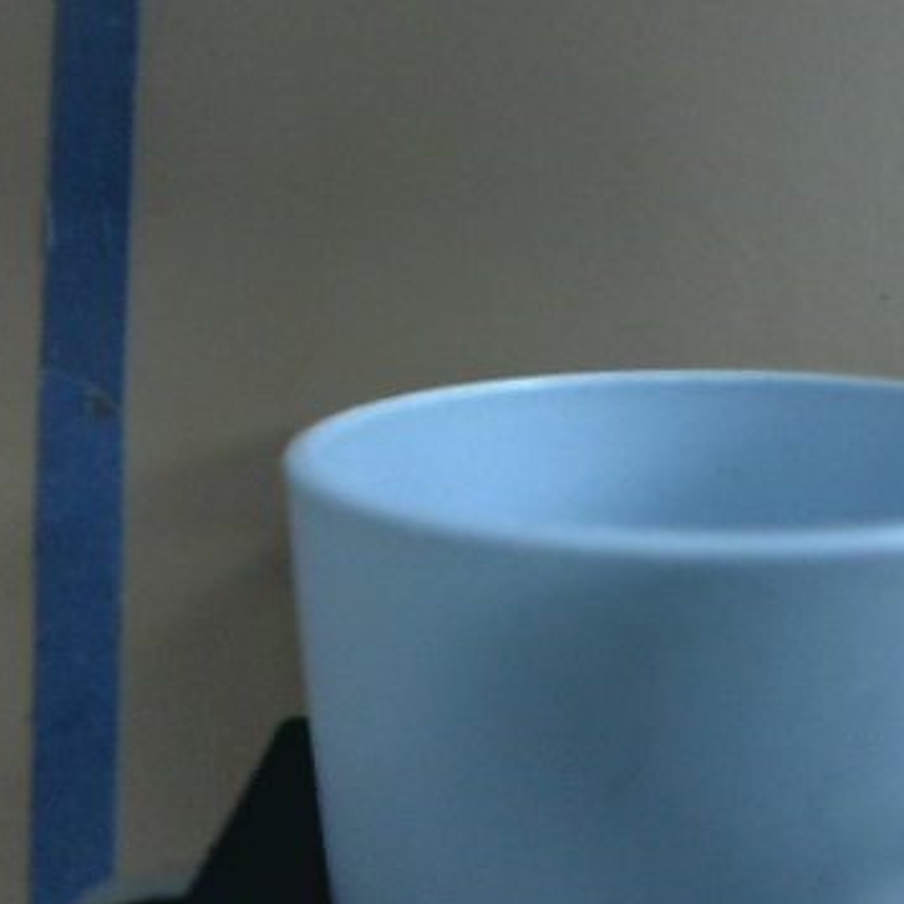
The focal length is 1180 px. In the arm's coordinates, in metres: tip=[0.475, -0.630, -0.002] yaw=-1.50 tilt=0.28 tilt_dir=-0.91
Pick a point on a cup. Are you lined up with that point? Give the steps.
Cup: at (707, 674)
Going straight down, the gripper lands at: (668, 744)
Gap right in the picture ~ -0.016 m (measured in the arm's xy plane; from this camera angle, the point appears right of the landing spot)
Gap up in the picture ~ 0.026 m
Picture right, in the arm's axes = (cos(yaw), sin(yaw)) = (cos(-1.50), sin(-1.50)) = (0.071, -0.997)
Picture up, in the arm's axes = (-sin(yaw), cos(yaw)) = (0.997, 0.071)
Move = gap right * picture right + gap up * picture up = -0.016 * (0.071, -0.997) + 0.026 * (0.997, 0.071) = (0.025, 0.018) m
Target = tip + move = (0.475, -0.630) + (0.025, 0.018) = (0.500, -0.612) m
Distance to move = sqrt(0.025**2 + 0.018**2) = 0.031 m
Lined up (within 0.02 m)? 0.031 >= 0.02, so no
